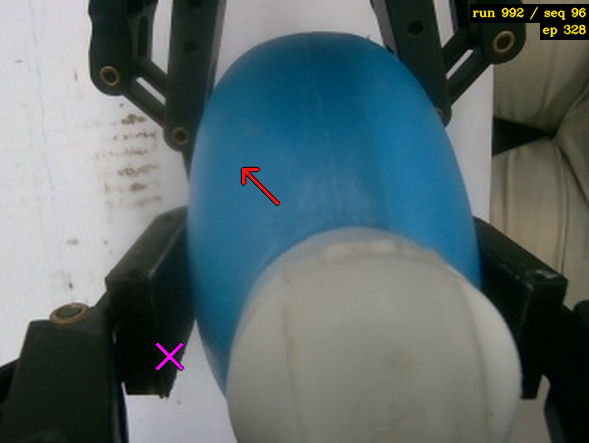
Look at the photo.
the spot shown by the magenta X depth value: 8 cm
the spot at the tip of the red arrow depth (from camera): 8 cm
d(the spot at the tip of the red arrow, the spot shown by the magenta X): 4 cm
